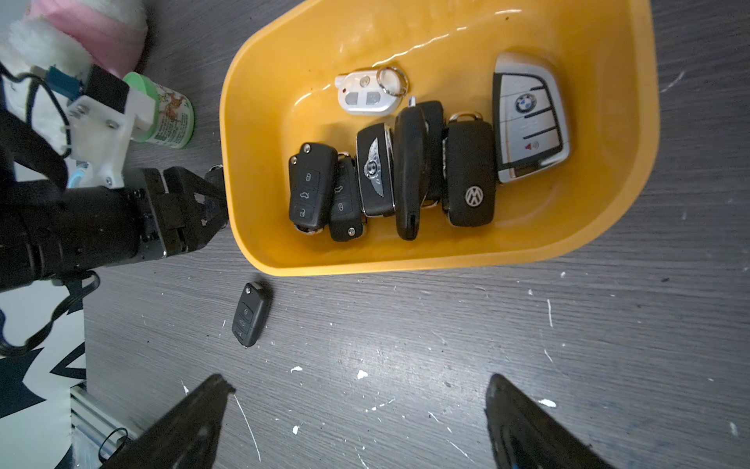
**What is the lateral distance, with direction, from the gripper tips to the white remote at (532, 144)?**
0.099 m to the right

**How much must you move, and which ways, to put your fingers on the black car key at (470, 137)?**
0.066 m to the right, then 0.065 m up, then 0.112 m forward

**How far above or below the gripper's pointing line is the white remote at (532, 144) in the wrist camera image?**
0.064 m up

**to reach the shallow yellow-orange plastic storage box at (443, 40) do the jaws go right?**
yep

**If the gripper moves 0.06 m in the direction it points, is it still short of the white remote at (532, 144), or not?**
yep

**How far must you still advance to be level with the shallow yellow-orange plastic storage box at (443, 40)?**
roughly 0.161 m

